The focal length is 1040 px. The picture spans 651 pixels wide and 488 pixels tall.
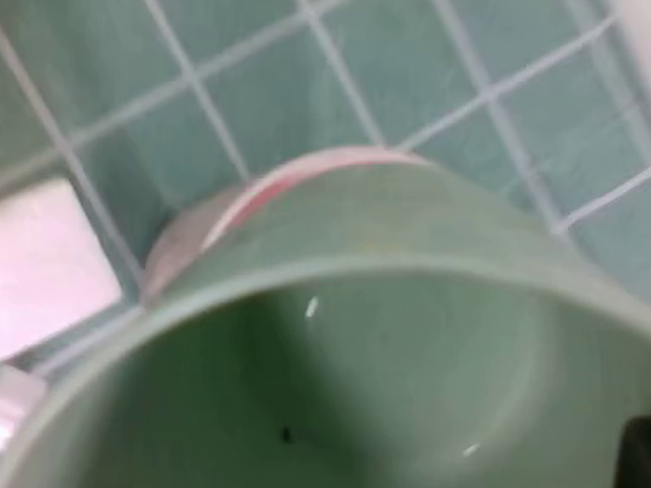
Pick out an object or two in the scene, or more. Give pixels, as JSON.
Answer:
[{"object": "green cup", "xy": [343, 435]}]

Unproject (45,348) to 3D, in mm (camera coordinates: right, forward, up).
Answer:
(-75, 279, -28)

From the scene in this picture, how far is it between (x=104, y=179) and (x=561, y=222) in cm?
15.3

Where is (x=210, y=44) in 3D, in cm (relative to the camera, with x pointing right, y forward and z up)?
(-3.3, 29.5, 5.7)

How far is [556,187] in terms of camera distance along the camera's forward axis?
347 mm

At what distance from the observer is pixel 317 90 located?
310mm

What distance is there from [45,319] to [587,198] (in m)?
0.19

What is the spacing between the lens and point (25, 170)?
280 millimetres

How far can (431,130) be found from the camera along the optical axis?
1.066 feet

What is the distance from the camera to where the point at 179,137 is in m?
0.29

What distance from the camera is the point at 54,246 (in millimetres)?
258

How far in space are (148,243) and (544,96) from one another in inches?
5.38

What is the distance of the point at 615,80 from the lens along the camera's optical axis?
1.122ft

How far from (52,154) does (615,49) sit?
18.1cm

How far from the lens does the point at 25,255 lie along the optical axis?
0.26 m
